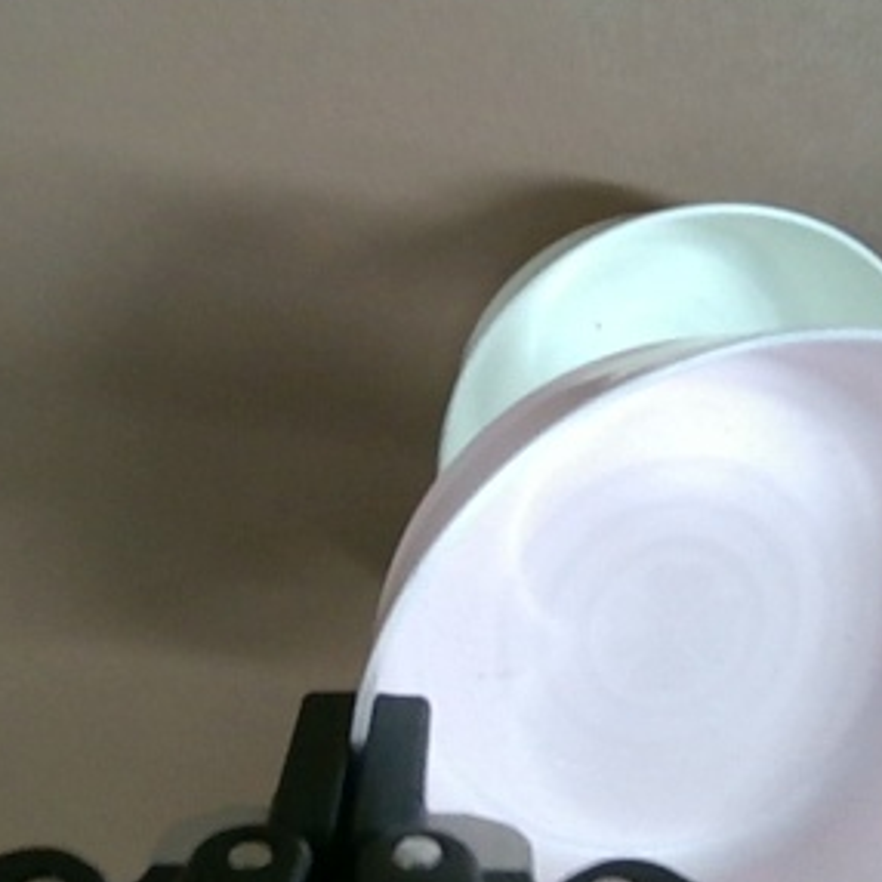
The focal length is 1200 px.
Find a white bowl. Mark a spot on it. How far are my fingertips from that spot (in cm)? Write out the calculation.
Where the fingertips would meet: pixel (363, 813), depth ≈ 16.4 cm
White bowl: pixel (680, 272), depth ≈ 28.2 cm
Ahead = object depth − fingertip depth = 28.2 − 16.4 = 11.8 cm
Right of the fingertips ≈ 6.7 cm
Down from the fingertips ≈ -8.3 cm
Distance = √(ahead² + right² + down²) = √(11.8² + 6.7² + (-8.3)²) = 15.9 cm
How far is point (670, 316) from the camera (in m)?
0.284
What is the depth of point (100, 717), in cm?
30.9
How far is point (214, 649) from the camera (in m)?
0.307
